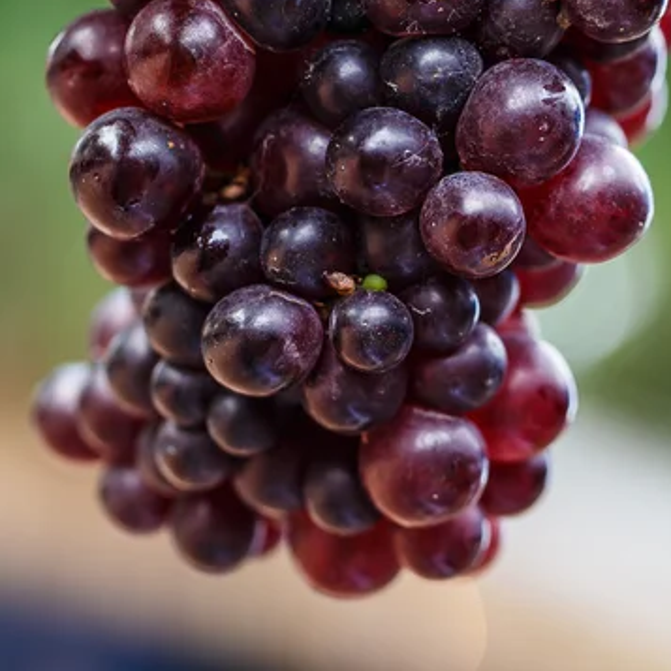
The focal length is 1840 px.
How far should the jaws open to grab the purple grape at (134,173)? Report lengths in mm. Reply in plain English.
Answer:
17 millimeters wide.
